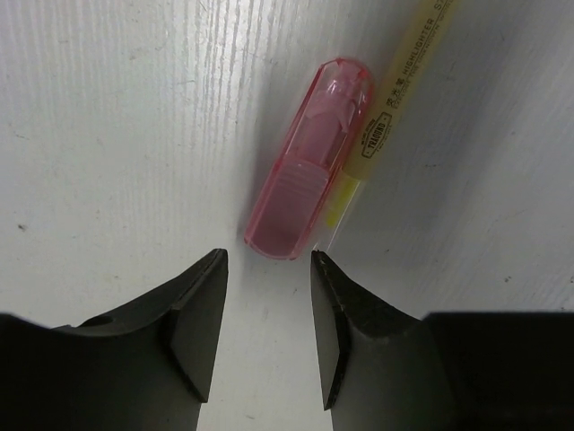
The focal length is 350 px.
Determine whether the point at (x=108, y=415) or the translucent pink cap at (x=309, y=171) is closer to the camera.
The point at (x=108, y=415), by the look of it.
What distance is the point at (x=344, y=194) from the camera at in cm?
Roughly 14.4 centimeters from the viewpoint.
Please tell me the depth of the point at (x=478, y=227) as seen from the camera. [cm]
Somewhere near 15.2 centimeters.
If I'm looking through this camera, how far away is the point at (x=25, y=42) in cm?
About 13.1 centimeters.
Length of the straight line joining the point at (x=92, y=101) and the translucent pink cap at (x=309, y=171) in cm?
Close to 9.1 centimeters.
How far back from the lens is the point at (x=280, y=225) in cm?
Around 15.1 centimeters.
